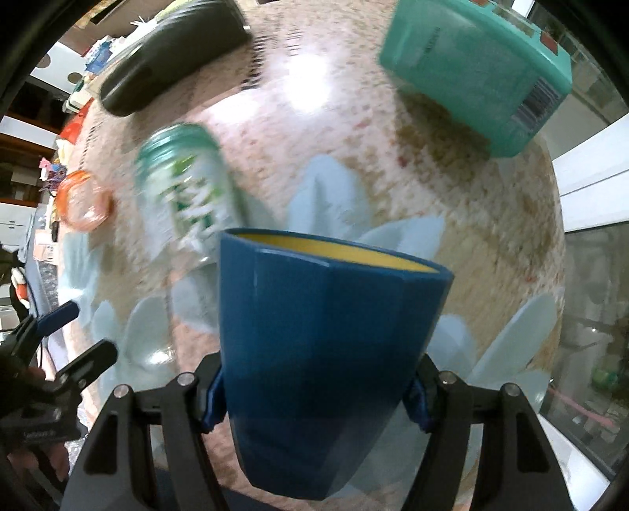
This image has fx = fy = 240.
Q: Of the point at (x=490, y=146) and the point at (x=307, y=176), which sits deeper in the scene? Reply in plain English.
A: When the point at (x=490, y=146) and the point at (x=307, y=176) are compared by camera distance, the farther is the point at (x=307, y=176).
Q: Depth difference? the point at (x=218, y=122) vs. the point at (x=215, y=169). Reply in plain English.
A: How much farther the point at (x=218, y=122) is than the point at (x=215, y=169) from the camera: 4.5 cm.
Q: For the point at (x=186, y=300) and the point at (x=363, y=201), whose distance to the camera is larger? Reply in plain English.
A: Seen from the camera, of the point at (x=186, y=300) and the point at (x=363, y=201) the further one is the point at (x=186, y=300).
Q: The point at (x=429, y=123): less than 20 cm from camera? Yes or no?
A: Yes
